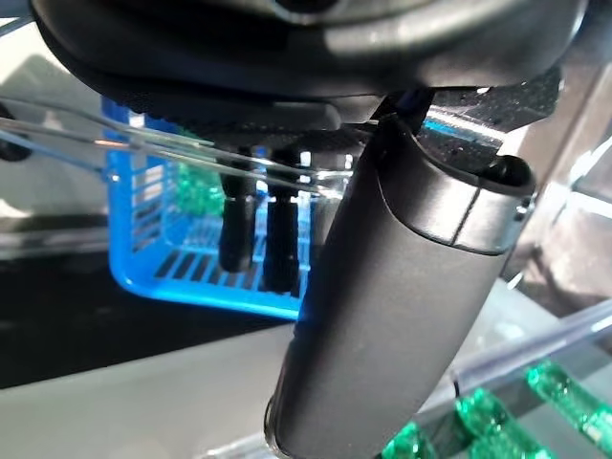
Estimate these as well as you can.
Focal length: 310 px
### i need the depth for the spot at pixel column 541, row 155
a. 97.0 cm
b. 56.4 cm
a.

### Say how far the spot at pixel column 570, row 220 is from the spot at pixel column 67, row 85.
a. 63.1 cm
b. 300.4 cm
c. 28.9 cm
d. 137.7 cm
d.

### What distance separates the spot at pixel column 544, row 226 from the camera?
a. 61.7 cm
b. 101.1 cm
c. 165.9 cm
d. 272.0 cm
b.

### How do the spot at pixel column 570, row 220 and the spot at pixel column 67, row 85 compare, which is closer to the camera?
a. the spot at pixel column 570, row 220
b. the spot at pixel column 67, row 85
b.

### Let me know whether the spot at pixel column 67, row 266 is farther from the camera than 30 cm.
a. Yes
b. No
a.

